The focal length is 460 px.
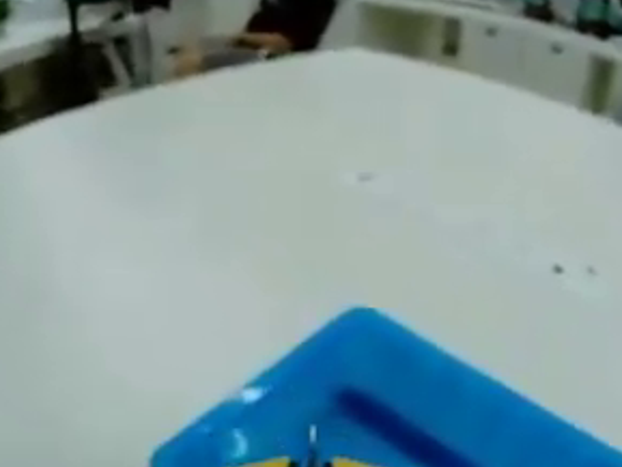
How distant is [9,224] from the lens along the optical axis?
0.360 metres

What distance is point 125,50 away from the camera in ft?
6.532

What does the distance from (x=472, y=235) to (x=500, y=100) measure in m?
0.466

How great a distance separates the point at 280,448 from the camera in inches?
7.91

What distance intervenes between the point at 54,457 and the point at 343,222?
27.4 cm

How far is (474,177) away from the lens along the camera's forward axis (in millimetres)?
456

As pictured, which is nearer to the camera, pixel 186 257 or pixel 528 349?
pixel 528 349

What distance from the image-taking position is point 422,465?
192mm

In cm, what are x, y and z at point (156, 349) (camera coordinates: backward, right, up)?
(-25.2, -9.1, -6.8)

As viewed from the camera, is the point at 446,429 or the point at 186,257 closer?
the point at 446,429

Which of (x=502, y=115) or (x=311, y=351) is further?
(x=502, y=115)

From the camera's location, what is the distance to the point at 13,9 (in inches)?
90.53

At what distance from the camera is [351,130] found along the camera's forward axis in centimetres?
55.4

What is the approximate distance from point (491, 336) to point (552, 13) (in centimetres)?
489.1

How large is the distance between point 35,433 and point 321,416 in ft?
0.503

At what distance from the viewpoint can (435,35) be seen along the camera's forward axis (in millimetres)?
3307

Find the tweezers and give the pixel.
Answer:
(311, 459)

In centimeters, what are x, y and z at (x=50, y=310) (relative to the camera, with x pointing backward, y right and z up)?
(-27.1, -17.6, -5.3)
